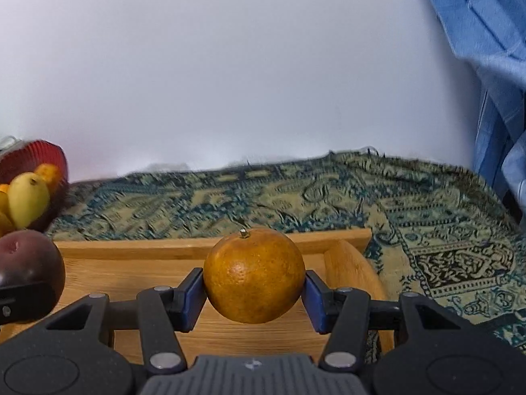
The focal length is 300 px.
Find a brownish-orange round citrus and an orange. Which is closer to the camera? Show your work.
Brownish-orange round citrus: at (254, 271), depth ≈ 12.0 cm
Orange: at (51, 173), depth ≈ 40.8 cm
Comparison: 12.0 < 40.8
Answer: brownish-orange round citrus
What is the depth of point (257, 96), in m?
0.500
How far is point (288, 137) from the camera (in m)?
0.534
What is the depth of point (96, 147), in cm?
56.9
